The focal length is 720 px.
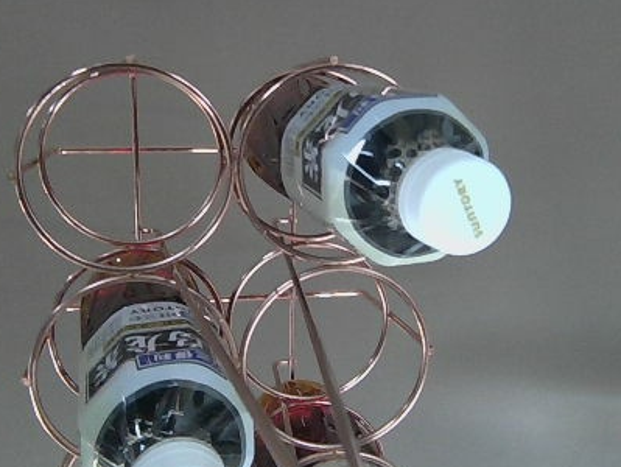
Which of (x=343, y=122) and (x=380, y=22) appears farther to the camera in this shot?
(x=380, y=22)

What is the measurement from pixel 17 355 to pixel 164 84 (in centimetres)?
23.1

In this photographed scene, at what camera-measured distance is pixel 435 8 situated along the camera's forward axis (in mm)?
524

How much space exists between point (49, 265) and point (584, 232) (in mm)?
403

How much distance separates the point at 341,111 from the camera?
299 millimetres

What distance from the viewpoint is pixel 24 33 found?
0.510m

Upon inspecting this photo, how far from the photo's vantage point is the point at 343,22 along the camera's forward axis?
523 mm

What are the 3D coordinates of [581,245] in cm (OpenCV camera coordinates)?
(20.6, 0.9, 55.4)

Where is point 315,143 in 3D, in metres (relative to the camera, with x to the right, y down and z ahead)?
(0.002, -0.038, 0.304)

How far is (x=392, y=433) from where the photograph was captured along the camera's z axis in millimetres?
567

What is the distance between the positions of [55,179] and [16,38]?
4.08 inches

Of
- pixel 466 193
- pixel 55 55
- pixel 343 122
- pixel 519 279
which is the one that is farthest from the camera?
pixel 519 279

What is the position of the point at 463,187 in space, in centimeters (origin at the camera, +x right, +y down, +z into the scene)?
(5.0, -1.5, 23.7)

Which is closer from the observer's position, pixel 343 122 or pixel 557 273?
pixel 343 122

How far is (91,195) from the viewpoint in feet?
1.736

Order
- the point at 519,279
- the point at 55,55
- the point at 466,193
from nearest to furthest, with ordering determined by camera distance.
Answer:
1. the point at 466,193
2. the point at 55,55
3. the point at 519,279

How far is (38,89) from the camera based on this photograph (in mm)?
517

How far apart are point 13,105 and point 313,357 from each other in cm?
28.8

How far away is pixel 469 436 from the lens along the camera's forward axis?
570 millimetres

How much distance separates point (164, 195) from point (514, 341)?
0.289 m

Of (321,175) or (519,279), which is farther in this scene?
(519,279)

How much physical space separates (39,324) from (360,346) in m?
0.242

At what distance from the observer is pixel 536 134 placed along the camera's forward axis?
541 millimetres
